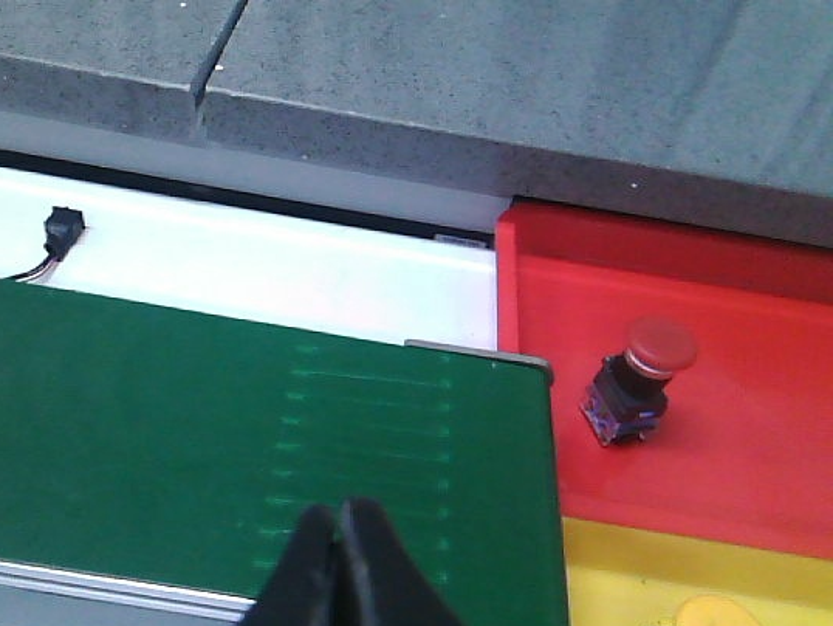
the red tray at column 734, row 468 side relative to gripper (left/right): right
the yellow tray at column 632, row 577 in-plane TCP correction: right by 5.8 inches, down by 6.6 inches
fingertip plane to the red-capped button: 10.5 inches
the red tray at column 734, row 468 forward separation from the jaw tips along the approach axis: 11.1 inches
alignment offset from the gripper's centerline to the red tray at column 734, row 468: right by 8.9 inches, down by 5.6 inches
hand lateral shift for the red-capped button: right by 6.6 inches
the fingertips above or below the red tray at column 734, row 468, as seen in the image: below
